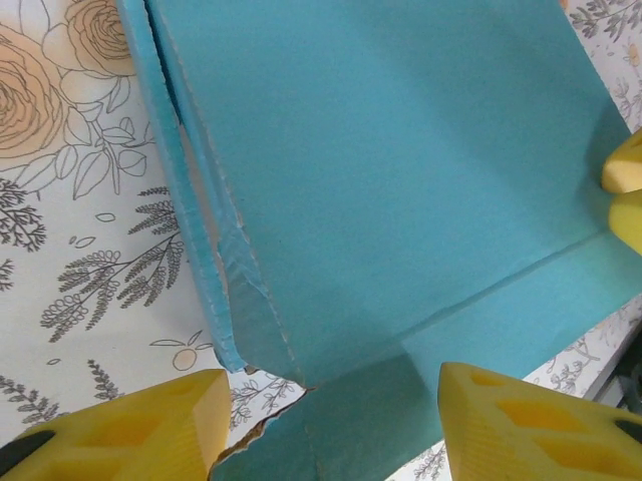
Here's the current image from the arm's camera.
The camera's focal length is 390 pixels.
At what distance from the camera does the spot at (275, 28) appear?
It's about 111 millimetres away.
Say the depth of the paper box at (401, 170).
115 millimetres from the camera.
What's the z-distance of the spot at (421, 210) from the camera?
It's roughly 114 millimetres from the lens.
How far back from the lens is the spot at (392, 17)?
132 millimetres or so.
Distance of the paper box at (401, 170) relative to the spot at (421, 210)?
About 13 millimetres, straight-line.
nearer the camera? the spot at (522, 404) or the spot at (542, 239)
It looks like the spot at (522, 404) is nearer.
